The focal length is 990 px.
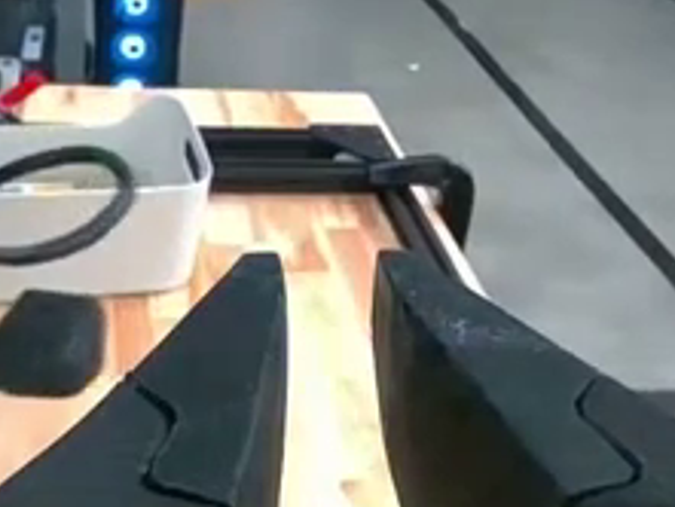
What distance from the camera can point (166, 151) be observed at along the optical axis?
69.6 cm

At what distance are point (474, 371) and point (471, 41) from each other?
139.12 inches

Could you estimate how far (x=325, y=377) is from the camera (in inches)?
23.37

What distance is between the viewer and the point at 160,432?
0.068 m

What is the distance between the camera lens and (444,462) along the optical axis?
86 millimetres

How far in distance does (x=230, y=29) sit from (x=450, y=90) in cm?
77.0

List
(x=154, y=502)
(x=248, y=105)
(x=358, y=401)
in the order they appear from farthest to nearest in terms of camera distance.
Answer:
1. (x=248, y=105)
2. (x=358, y=401)
3. (x=154, y=502)

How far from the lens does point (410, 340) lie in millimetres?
91

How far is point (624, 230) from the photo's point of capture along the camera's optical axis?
2498 millimetres

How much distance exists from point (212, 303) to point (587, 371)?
0.033 metres

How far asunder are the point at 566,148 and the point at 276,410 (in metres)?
2.847

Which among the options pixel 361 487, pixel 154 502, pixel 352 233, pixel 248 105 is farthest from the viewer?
pixel 248 105

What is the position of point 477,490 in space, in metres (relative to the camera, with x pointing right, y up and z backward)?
(0.010, -0.017, -0.078)

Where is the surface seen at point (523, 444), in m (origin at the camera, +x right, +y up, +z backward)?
(0.012, -0.012, -0.069)

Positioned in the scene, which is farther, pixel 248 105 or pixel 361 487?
pixel 248 105

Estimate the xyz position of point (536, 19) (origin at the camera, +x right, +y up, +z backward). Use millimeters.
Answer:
(745, 887, -3769)

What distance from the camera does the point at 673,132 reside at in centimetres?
304.2

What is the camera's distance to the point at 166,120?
69.8 cm

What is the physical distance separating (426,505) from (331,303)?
0.564 meters

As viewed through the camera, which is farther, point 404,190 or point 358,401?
point 404,190

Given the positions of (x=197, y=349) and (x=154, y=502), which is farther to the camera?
(x=197, y=349)

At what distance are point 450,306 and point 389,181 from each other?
2.208ft

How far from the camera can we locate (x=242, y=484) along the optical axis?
6.3cm
